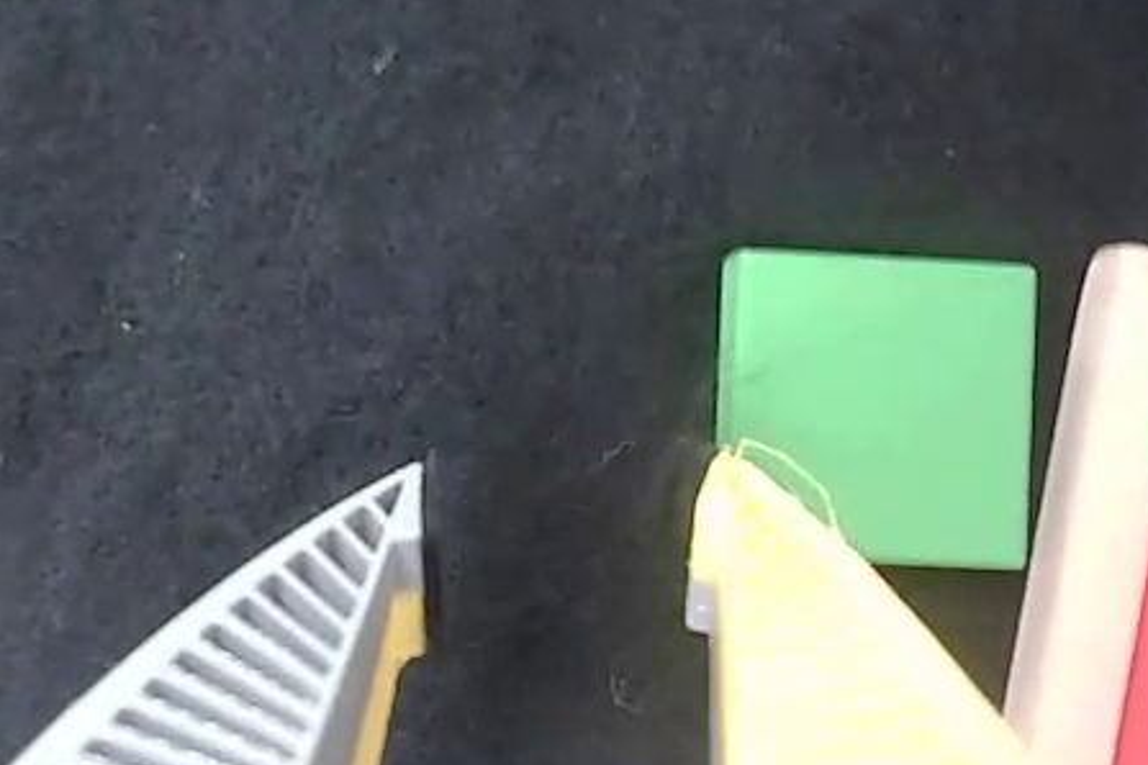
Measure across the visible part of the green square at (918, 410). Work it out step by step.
Real size ~ 3.5 cm
Endpoints: (714, 403), (1030, 415)
Size in the image = sqrt((1030 - 714)**2 + (415 - 403)**2) = 316 px
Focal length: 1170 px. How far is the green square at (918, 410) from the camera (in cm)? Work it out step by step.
Depth = focal length * real size / size in the image = 1170 * 3.5 / 316 = 13.0 cm
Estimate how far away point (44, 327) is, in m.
0.14
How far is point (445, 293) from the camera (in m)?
0.14
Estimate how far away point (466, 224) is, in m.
0.14
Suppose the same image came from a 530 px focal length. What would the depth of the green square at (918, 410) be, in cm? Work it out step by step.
Depth = focal length * real size / size in the image = 530 * 3.5 / 316 = 5.9 cm
